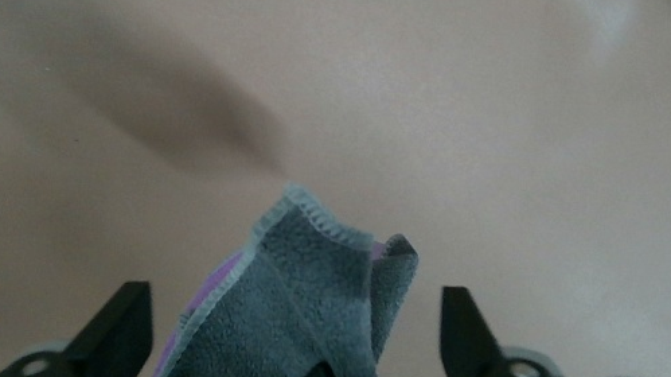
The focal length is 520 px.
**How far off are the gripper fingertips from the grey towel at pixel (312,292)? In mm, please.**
18 mm

